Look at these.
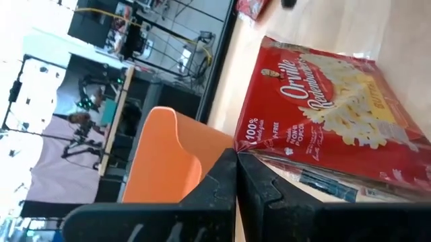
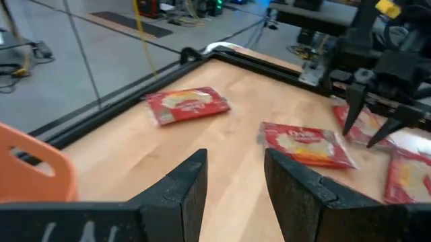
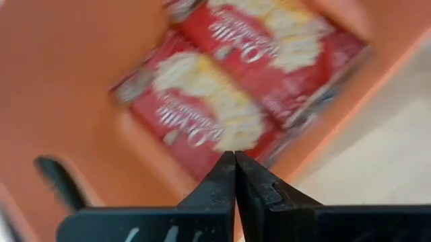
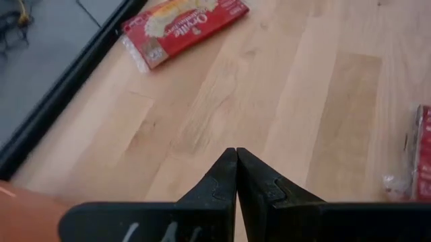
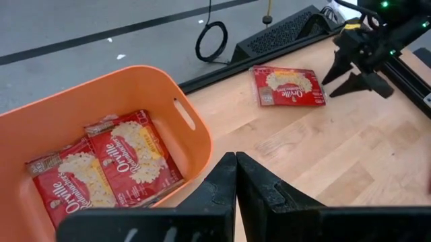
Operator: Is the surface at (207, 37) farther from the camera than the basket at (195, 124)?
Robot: yes
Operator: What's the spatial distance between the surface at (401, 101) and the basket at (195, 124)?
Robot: ~56.7 cm
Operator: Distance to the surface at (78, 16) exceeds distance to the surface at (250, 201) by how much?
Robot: ~142.3 cm
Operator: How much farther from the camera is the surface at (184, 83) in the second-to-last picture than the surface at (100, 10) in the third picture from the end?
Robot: 10.0 cm
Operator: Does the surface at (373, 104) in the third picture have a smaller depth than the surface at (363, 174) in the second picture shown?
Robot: yes
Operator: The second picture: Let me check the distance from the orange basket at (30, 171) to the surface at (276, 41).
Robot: ~383.7 cm
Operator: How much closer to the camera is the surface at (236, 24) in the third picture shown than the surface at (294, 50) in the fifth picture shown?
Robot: 37.5 cm
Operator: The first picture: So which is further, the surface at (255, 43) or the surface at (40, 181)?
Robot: the surface at (40, 181)
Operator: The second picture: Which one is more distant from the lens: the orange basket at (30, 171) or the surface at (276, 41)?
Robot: the surface at (276, 41)
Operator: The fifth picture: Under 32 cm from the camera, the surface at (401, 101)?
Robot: no
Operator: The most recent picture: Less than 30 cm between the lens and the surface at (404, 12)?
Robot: no
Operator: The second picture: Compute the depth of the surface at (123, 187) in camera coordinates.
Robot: ~30.2 cm
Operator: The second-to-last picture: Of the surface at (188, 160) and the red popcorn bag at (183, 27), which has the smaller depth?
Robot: the surface at (188, 160)
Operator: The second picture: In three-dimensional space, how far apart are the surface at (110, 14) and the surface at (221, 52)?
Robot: ~390.4 cm
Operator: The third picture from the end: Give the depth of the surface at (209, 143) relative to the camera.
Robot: ~18.5 cm
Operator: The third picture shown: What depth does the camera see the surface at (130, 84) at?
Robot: ~20.8 cm
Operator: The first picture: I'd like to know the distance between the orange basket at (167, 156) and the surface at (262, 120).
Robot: ~33.9 cm
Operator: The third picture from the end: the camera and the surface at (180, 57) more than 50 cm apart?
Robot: no
